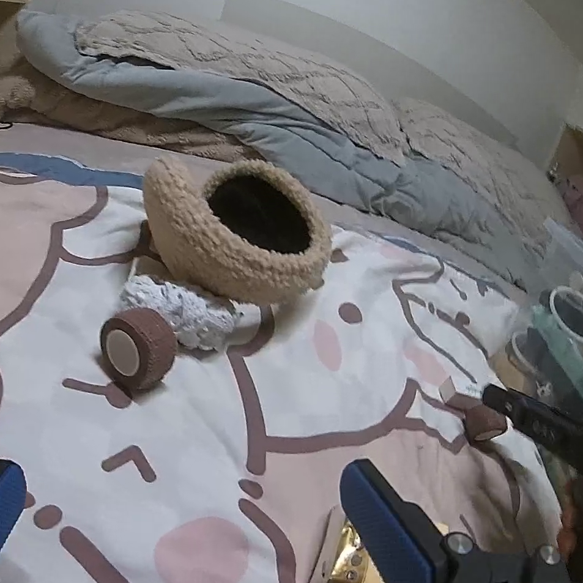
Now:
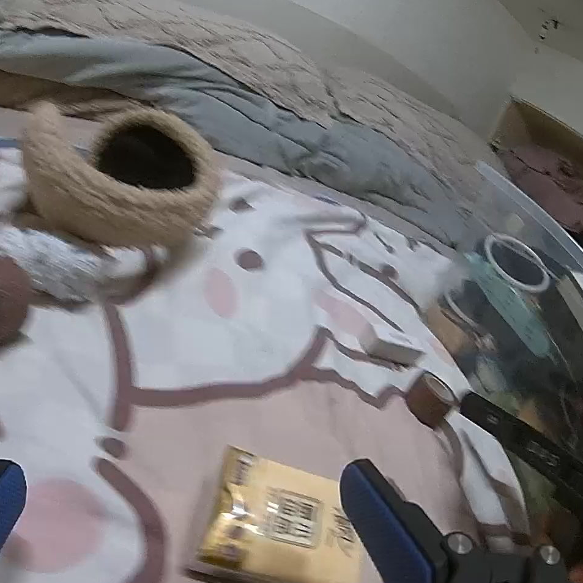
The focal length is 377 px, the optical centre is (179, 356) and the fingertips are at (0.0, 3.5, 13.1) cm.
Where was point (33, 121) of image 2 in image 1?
[165, 174]
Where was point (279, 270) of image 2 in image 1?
[373, 322]
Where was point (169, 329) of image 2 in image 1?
[289, 381]
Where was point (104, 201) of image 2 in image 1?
[240, 263]
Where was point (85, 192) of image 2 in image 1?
[223, 253]
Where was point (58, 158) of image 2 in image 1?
[195, 216]
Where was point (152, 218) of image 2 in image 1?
[280, 279]
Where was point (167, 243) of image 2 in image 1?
[287, 299]
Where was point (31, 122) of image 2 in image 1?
[162, 175]
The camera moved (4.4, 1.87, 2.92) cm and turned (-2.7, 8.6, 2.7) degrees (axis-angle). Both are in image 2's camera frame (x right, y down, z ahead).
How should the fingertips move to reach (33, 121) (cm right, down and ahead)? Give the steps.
In image 1: (165, 174)
Lens distortion: too large to triangulate
Estimated depth ≈ 20.0 cm
Right of the camera ≈ -9.6 cm
Down from the camera ≈ -15.6 cm
Offset = (right, down, depth) - fingertips = (-9.6, -15.6, 20.0) - (0.0, 3.5, 13.1) = (-9.6, -19.1, 6.9) cm
Is that point where the fingertips would close? no
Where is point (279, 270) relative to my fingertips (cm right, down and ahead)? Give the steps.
In image 1: (373, 322)
Lens distortion: large, but it has little effect on this depth
Corrected for the turn = (373, 322) rotated by (2.7, -8.6, -2.7) degrees = (305, 299)
Parallax in y = 299 - 270 = 29 px
Pixels from centre = 299 - 356 = -57 px
Depth = (focal length * move down - pixels from centre * move ahead) / parallax = (377 * 1.87 - (-57) * 2.92) / 29 = (704.99 - (-166.44)) / 29 = 871.43 / 29 = 30.0 cm
Right of the camera ≈ 8.3 cm
Down from the camera ≈ -7.1 cm
Offset = (right, down, depth) - fingertips = (8.3, -7.1, 30.0) - (0.0, 3.5, 13.1) = (8.3, -10.6, 16.9) cm
Is that point where the fingertips would close? no
